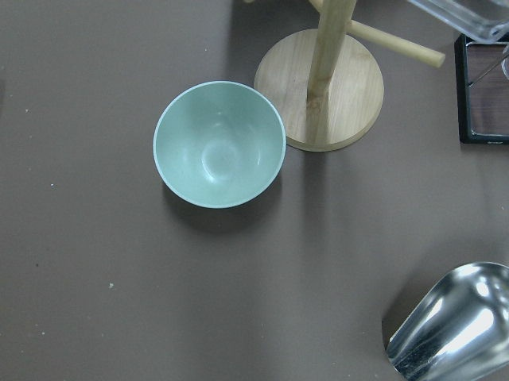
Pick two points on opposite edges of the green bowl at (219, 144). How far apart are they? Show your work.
True size ≈ 13.4 cm
Edge pixels: (153, 145), (285, 145)
Apparent size = 285 − 153 = 132 px
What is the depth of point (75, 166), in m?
0.432
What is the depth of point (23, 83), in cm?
45.5
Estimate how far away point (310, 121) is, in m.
0.418
